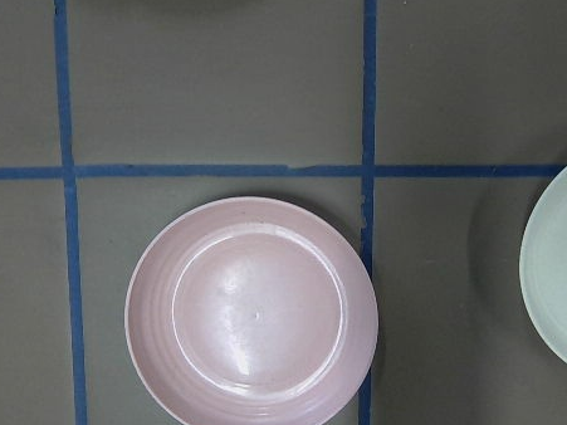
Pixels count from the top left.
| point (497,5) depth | 45.2 cm |
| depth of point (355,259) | 46.6 cm |
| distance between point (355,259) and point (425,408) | 14.6 cm |
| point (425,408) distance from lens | 48.6 cm |
